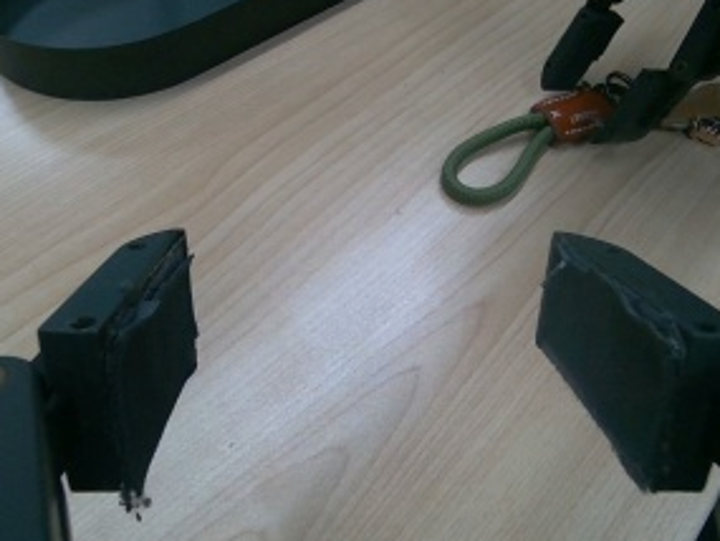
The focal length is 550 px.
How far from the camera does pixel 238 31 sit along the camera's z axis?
0.929ft

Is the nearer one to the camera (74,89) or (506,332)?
(506,332)

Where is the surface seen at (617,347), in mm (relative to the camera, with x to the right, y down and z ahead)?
(40, 12, 86)

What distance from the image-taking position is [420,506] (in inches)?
6.96

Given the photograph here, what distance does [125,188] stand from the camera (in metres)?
0.238

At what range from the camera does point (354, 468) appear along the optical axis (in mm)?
182

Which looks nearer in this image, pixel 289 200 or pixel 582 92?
pixel 289 200

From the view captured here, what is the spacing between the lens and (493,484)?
183 mm

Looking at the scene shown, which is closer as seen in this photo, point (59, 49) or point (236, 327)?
point (236, 327)

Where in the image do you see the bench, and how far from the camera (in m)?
(329,264), 0.225 m

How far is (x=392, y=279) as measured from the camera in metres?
0.223

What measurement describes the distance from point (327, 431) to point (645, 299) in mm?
129

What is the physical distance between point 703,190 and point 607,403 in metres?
0.219

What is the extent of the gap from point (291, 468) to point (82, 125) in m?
0.191

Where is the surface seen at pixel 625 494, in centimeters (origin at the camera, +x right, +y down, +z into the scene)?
(8.8, 7.4, 18.4)

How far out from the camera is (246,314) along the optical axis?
20.9cm

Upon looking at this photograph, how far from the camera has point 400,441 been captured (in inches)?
7.40

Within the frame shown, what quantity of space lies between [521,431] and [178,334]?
0.138m
